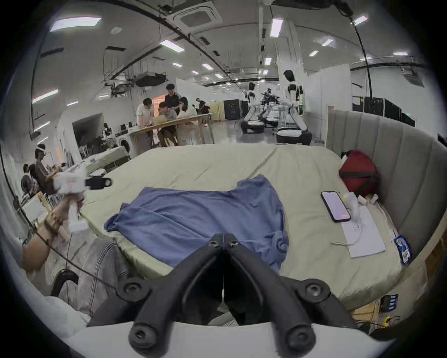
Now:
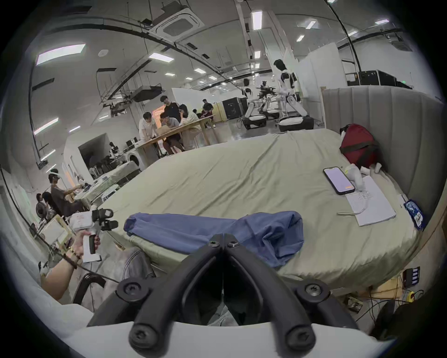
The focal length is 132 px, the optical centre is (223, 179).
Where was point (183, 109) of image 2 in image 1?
[183, 102]
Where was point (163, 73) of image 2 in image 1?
[171, 62]
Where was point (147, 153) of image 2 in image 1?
[140, 141]
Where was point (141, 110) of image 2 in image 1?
[142, 95]
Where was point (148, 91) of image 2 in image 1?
[152, 77]
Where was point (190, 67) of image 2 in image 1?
[198, 61]
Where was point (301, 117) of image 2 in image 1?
[300, 131]
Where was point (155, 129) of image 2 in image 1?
[152, 117]
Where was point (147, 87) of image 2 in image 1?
[152, 73]
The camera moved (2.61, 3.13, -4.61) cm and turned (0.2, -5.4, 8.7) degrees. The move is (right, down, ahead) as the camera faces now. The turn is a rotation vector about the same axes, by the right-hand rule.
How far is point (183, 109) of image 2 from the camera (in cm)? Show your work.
Match in image 1: (183, 102)
Lens distortion: too large to triangulate
Estimated depth ≈ 259.8 cm
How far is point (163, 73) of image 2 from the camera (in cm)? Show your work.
Match in image 1: (171, 62)
Lens distortion: too large to triangulate
Estimated depth ≈ 558.1 cm
